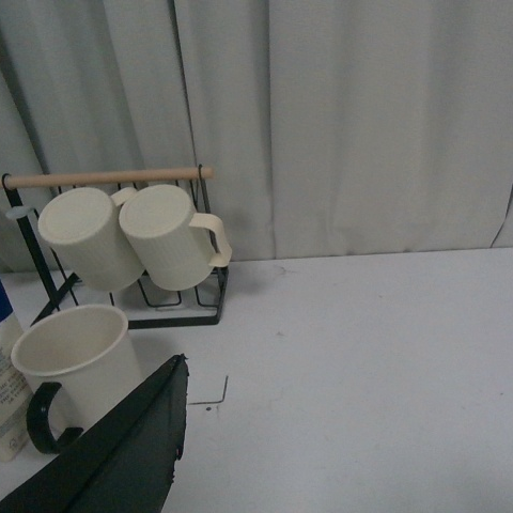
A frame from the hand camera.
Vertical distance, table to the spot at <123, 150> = 18.5 cm
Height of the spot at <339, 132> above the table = 19.8 cm
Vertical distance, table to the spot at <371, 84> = 25.4 cm
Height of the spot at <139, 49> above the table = 29.9 cm
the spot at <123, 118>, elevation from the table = 22.4 cm
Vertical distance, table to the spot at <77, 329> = 7.1 cm
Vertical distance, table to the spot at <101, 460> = 27.2 cm
